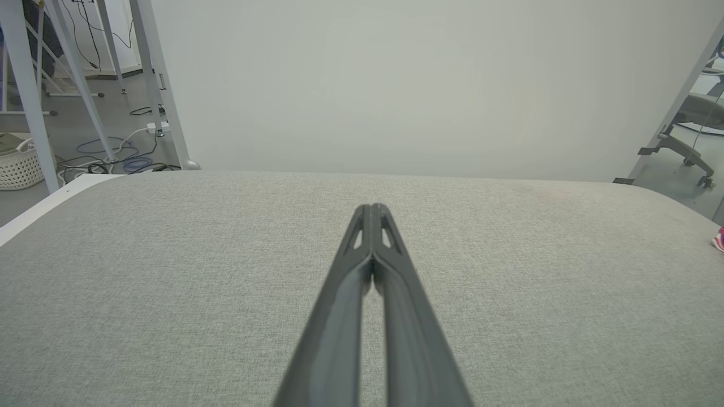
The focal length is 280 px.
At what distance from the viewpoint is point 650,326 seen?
0.807 ft

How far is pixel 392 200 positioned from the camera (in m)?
0.395

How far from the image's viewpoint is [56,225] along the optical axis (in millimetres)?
318

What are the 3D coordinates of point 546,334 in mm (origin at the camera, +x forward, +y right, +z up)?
(233, 160, -124)

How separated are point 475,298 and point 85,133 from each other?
2086 mm

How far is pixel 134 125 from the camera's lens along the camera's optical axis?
5.215 feet

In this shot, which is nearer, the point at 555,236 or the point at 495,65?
the point at 555,236

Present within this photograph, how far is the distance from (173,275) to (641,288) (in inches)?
19.12

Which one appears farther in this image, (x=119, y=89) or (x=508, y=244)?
(x=119, y=89)

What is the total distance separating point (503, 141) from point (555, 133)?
0.128 m

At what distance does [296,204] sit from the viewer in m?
0.371

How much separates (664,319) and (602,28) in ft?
1.891

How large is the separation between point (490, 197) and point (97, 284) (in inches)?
19.28

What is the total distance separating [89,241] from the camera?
29.2 centimetres

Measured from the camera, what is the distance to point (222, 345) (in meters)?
0.208

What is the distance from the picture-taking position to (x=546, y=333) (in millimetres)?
233

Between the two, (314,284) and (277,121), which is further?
(277,121)

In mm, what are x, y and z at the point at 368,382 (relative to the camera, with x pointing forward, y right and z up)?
(195, 5, -137)

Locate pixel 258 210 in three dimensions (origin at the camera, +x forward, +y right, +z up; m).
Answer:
(0.354, -0.132, -0.022)

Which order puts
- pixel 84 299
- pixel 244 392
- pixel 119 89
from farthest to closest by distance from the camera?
pixel 119 89
pixel 84 299
pixel 244 392

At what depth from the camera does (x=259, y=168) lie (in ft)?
2.377

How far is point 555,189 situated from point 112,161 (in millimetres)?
1631

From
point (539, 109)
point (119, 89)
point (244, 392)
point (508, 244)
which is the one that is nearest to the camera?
point (244, 392)
